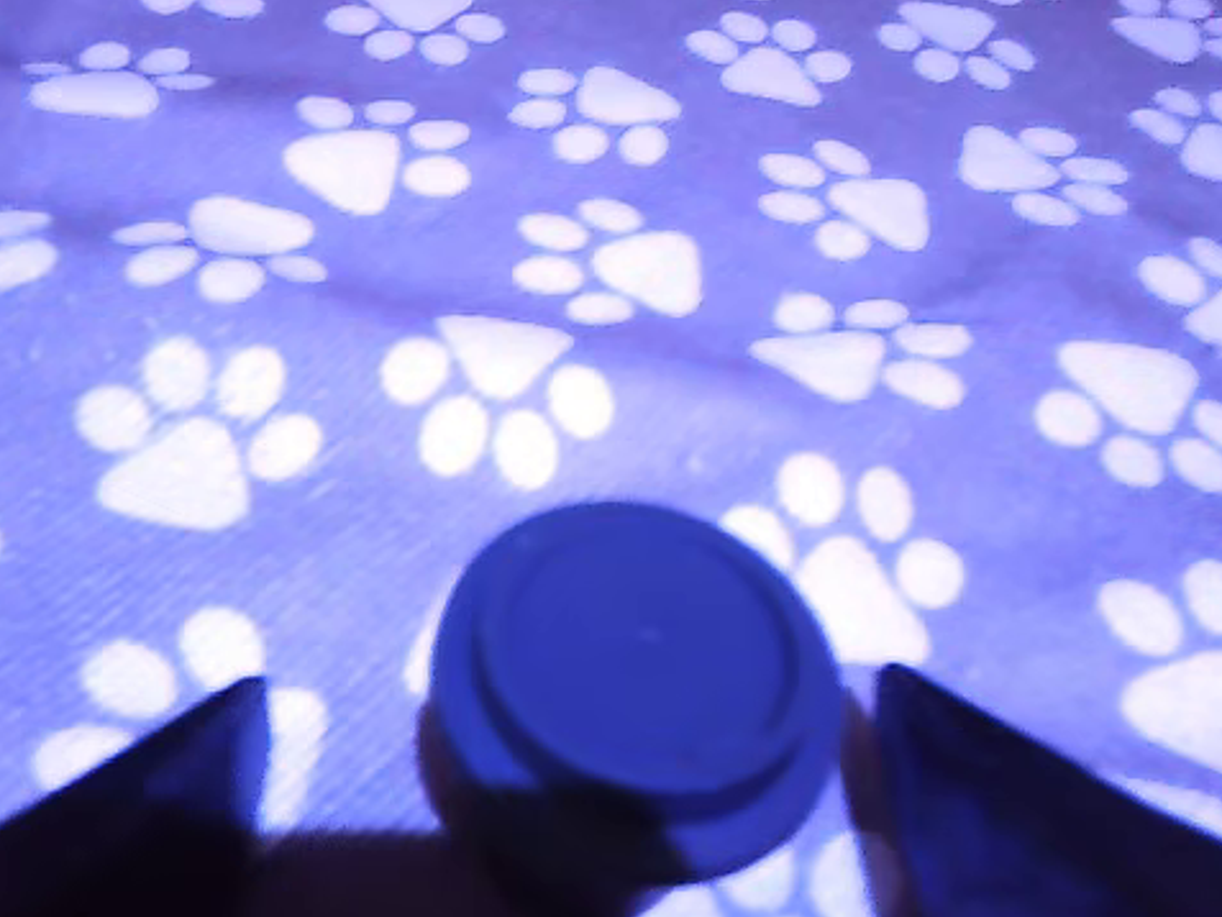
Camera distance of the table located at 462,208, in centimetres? 19.6 centimetres
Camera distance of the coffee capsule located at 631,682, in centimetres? 9.7 centimetres
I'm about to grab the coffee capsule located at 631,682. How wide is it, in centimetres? 3.5 centimetres
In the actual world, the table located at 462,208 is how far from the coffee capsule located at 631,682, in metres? 0.118 metres
